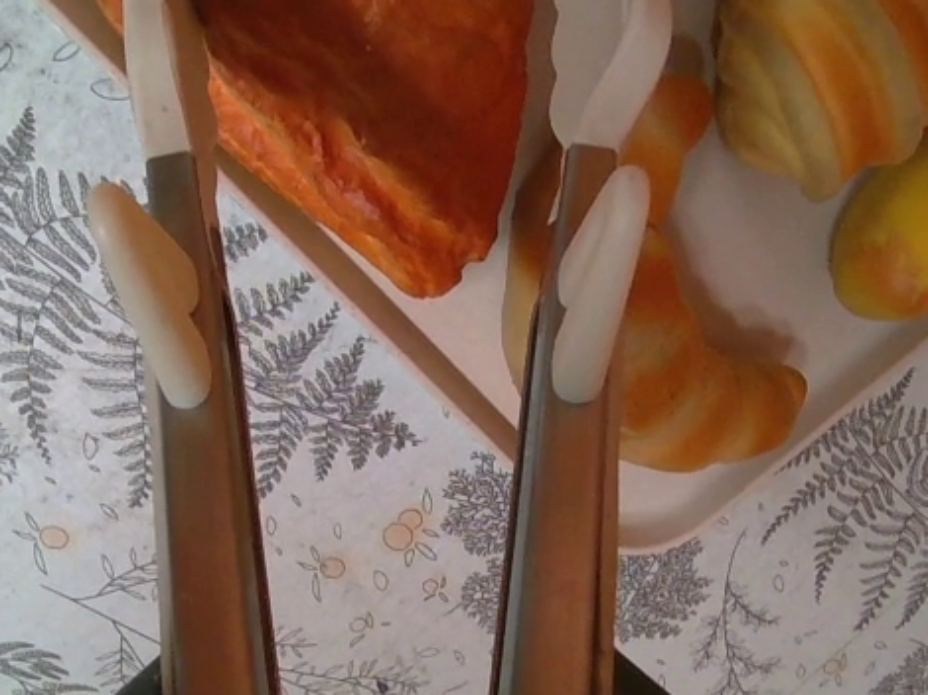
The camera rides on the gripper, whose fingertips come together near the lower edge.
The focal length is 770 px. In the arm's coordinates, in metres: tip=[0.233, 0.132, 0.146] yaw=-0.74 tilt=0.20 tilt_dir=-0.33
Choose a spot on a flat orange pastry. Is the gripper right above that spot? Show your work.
Flat orange pastry: pixel (366, 79)
Where the gripper would land: (291, 354)
Offset right in the image: about 0.014 m
Offset up in the image: about 0.071 m
Image right, in the arm's axes = (cos(yaw), sin(yaw)) = (cos(-0.74), sin(-0.74)) = (0.738, -0.674)
Image up, in the arm's axes = (-sin(yaw), cos(yaw)) = (0.674, 0.738)
Move = offset right * image right + offset up * image up = 0.014 * (0.738, -0.674) + 0.071 * (0.674, 0.738) = (0.058, 0.043) m
Target = tip + move = (0.233, 0.132) + (0.058, 0.043) = (0.291, 0.175) m
Distance to move = sqrt(0.058^2 + 0.043^2) = 0.072 m
Lined up (within 0.02 m)? 0.072 >= 0.02, so no
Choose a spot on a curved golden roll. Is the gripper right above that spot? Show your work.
Curved golden roll: pixel (701, 386)
Where the gripper would land: (291, 354)
Offset right in the image: about 0.105 m
Offset up in the image: about -0.004 m
Image right, in the arm's axes = (cos(yaw), sin(yaw)) = (cos(-0.74), sin(-0.74)) = (0.738, -0.674)
Image up, in the arm's axes = (-sin(yaw), cos(yaw)) = (0.674, 0.738)
Move = offset right * image right + offset up * image up = 0.105 * (0.738, -0.674) + (-0.004) * (0.674, 0.738) = (0.075, -0.074) m
Target = tip + move = (0.233, 0.132) + (0.075, -0.074) = (0.308, 0.058) m
Distance to move = sqrt(0.075^2 + (-0.074)^2) = 0.105 m
Lined up (within 0.02 m)? 0.105 >= 0.02, so no
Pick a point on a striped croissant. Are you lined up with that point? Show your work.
Striped croissant: pixel (830, 50)
Where the gripper would land: (291, 354)
Offset right in the image: about 0.124 m
Offset up in the image: about 0.076 m
Image right, in the arm's axes = (cos(yaw), sin(yaw)) = (cos(-0.74), sin(-0.74)) = (0.738, -0.674)
Image up, in the arm's axes = (-sin(yaw), cos(yaw)) = (0.674, 0.738)
Move = offset right * image right + offset up * image up = 0.124 * (0.738, -0.674) + 0.076 * (0.674, 0.738) = (0.143, -0.027) m
Target = tip + move = (0.233, 0.132) + (0.143, -0.027) = (0.376, 0.105) m
Distance to move = sqrt(0.143^2 + (-0.027)^2) = 0.146 m
Lined up (within 0.02 m)? 0.146 >= 0.02, so no
